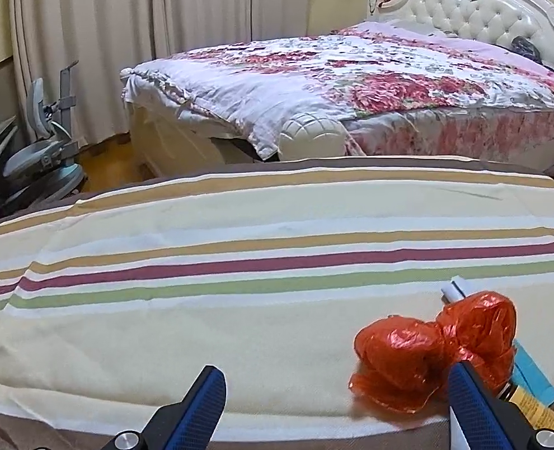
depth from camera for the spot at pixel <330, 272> about 20.7 cm
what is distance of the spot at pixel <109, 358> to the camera about 16.9 cm
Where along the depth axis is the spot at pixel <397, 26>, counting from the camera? about 199.1 cm
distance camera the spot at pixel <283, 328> about 17.6 cm
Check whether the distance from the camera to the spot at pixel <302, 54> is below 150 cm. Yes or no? yes
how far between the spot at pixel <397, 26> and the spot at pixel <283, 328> about 245.0 cm
